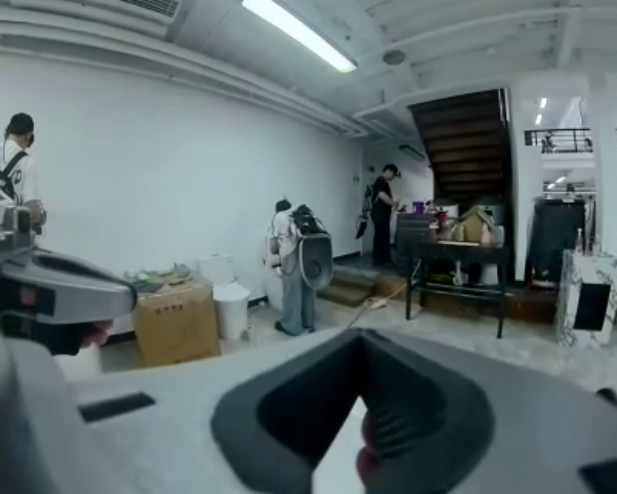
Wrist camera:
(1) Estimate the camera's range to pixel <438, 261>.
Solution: 247.2 centimetres
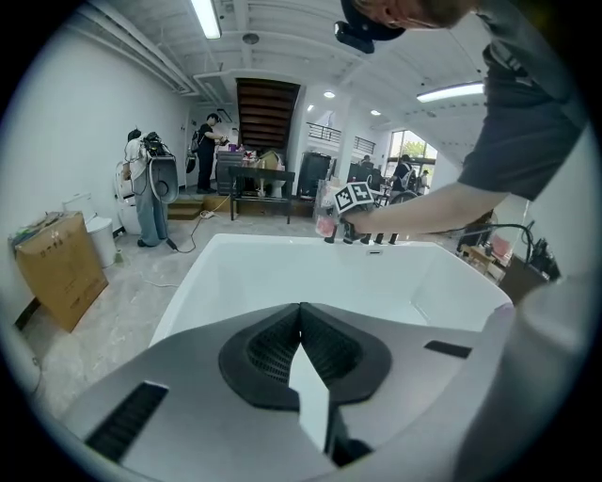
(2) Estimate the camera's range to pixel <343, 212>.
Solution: 41.1 centimetres
